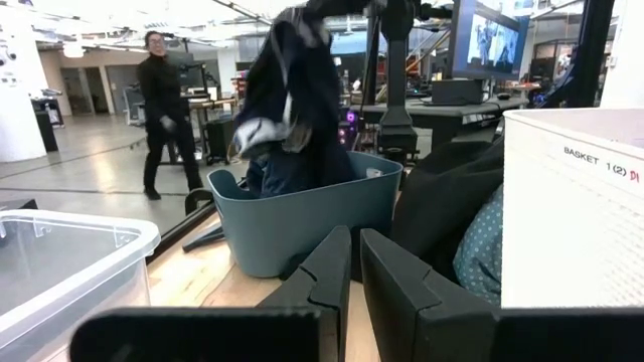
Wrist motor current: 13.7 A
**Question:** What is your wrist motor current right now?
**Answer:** My wrist motor current is 13.7 A.

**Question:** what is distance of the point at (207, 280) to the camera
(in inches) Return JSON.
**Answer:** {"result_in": 13.7}

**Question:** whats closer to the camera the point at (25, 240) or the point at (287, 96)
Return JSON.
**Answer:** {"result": "point at (25, 240)"}

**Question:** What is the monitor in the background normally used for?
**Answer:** A monitor is normally used for displaying images or information from a computer.

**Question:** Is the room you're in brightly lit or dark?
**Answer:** The room is brightly lit, with lights on across the ceiling.

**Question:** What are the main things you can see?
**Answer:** I can see a clear plastic container, a blue-grey bin with dark cloth above it, a white basket, black gripper fingers, a monitor and a person in dark clothes.

